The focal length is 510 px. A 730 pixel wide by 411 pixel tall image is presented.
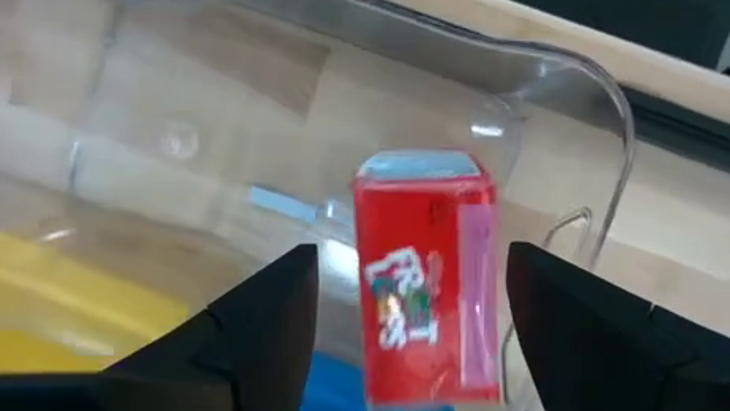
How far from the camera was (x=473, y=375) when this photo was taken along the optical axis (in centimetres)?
15.1

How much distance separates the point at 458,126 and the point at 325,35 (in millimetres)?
84

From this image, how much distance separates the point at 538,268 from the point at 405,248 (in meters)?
0.06

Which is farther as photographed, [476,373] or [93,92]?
[93,92]

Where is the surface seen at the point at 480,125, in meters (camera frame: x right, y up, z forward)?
(0.060, 0.042, 0.263)

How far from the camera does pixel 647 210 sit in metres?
0.26

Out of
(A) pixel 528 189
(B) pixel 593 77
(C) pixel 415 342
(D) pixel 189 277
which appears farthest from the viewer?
(D) pixel 189 277

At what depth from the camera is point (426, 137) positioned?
26.6 centimetres

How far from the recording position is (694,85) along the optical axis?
241 mm

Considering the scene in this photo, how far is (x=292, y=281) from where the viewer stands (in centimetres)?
8.7

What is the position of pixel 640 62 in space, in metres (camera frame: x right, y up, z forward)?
(0.134, 0.070, 0.241)

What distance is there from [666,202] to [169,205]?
265mm

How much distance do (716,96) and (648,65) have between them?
3.6 centimetres

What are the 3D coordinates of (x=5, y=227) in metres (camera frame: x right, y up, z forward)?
(-0.207, -0.012, 0.296)

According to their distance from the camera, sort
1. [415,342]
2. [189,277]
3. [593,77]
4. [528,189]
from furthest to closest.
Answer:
[189,277] → [528,189] → [593,77] → [415,342]

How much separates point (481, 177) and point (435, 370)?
0.06 m

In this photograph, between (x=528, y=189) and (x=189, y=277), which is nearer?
(x=528, y=189)

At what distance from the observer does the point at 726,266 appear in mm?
263

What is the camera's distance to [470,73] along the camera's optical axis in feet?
0.84

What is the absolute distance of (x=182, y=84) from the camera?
274 millimetres

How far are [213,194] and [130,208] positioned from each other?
0.161ft

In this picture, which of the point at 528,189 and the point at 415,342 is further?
the point at 528,189

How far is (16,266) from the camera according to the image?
10.44 inches
